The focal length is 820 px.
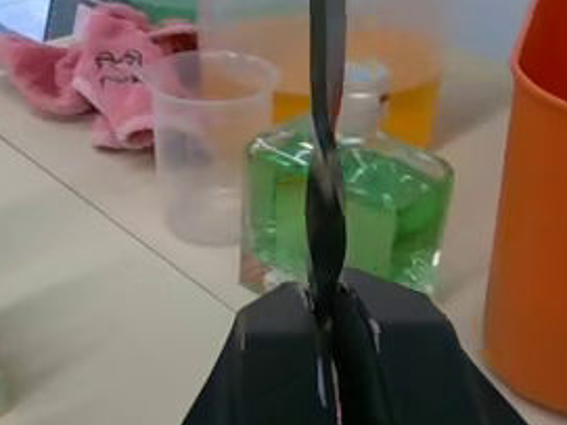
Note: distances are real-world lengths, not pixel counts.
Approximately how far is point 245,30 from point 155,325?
21.0cm

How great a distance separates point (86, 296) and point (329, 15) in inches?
14.08

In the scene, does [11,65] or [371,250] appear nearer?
[371,250]

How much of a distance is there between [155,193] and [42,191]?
0.235 ft

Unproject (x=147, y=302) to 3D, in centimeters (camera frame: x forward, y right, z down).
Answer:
(42.3, -7.1, 4.7)

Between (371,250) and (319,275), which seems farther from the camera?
(371,250)

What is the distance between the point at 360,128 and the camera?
0.38 metres

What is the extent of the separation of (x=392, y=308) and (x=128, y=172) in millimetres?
475

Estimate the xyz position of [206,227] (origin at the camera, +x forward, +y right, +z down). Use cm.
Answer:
(46.7, -4.4, 0.9)

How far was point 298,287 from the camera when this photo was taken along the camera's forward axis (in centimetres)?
8.9

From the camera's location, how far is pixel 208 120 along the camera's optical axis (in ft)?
1.43

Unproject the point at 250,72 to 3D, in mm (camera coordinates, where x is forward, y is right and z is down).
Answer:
(477, -20, -81)

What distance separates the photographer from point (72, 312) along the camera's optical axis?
16.21 inches

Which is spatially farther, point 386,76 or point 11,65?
point 11,65

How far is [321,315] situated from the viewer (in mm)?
87

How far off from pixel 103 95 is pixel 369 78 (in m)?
0.24

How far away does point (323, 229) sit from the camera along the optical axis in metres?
0.10

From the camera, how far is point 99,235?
1.561 ft

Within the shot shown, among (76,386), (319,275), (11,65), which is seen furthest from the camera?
(11,65)

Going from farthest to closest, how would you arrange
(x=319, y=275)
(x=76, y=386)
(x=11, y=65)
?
(x=11, y=65) → (x=76, y=386) → (x=319, y=275)

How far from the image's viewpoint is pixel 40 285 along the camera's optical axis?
429 millimetres

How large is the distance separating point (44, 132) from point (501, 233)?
1.173 ft

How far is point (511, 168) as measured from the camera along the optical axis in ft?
1.11
